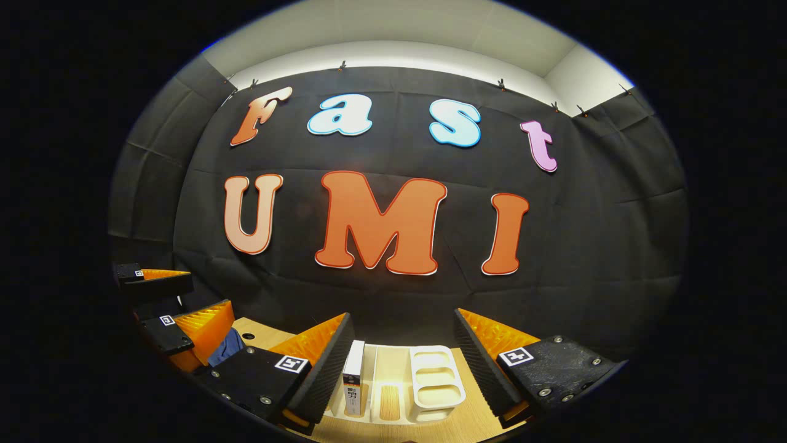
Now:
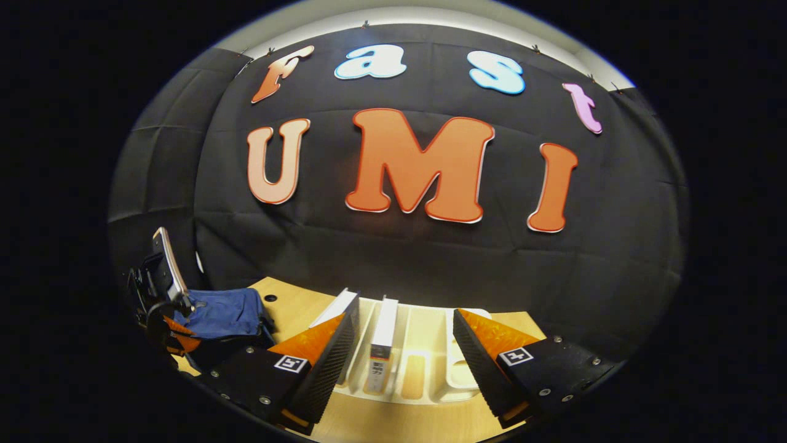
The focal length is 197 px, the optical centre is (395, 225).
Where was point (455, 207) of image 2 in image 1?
[412, 263]
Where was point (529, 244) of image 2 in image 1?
[485, 287]
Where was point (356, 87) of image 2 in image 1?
[326, 143]
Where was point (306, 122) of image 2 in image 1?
[279, 178]
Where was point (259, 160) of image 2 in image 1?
[235, 210]
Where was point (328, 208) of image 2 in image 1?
[299, 263]
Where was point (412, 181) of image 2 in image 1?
[373, 241]
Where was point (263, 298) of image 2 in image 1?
[241, 335]
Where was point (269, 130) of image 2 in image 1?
[245, 180]
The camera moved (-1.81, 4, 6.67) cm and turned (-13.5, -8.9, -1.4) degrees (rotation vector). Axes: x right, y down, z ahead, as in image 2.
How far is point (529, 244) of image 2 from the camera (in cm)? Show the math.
Match in image 1: (485, 287)
Lens distortion: too large to triangulate
Depth by eye ≈ 45.9 cm
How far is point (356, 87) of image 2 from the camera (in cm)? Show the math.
Match in image 1: (326, 143)
Lens distortion: too large to triangulate
Depth by eye ≈ 42.7 cm
